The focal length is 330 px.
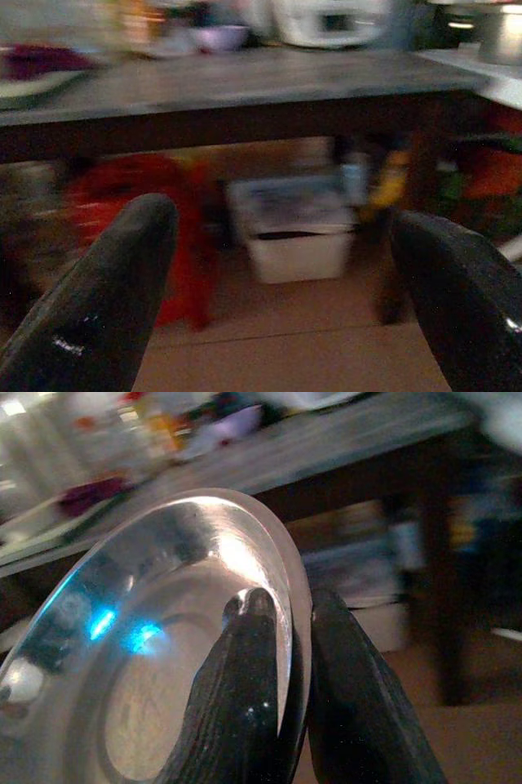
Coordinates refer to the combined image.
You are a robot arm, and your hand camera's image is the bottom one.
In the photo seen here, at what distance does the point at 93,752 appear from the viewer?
0.151m

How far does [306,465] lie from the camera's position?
54.9cm

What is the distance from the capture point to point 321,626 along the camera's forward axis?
7.3 cm

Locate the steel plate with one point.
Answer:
(154, 663)

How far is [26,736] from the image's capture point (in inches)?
6.04

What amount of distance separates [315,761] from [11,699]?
162 mm

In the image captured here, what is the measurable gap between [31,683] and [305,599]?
0.521 ft

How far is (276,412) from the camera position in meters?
0.984

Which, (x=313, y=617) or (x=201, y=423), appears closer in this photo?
(x=313, y=617)

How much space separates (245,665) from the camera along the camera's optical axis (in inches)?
2.53

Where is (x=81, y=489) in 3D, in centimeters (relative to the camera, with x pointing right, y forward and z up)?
(-48.1, 87.1, 25.4)

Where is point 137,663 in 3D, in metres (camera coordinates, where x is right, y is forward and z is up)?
(-0.063, 0.169, -0.040)

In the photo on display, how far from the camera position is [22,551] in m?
0.802

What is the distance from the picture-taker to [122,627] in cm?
18.2

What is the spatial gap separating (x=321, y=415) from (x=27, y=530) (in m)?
0.808

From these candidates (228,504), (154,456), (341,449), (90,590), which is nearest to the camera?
(228,504)
